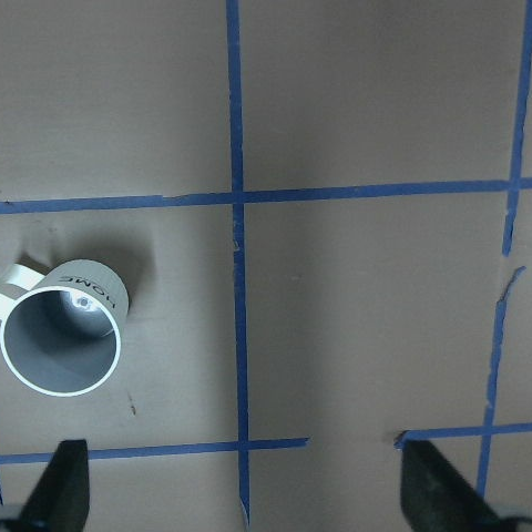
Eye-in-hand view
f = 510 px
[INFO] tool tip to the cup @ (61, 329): 32 centimetres
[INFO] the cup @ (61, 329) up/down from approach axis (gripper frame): 3 centimetres down
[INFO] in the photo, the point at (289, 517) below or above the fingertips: below
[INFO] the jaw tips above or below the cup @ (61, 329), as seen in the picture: below
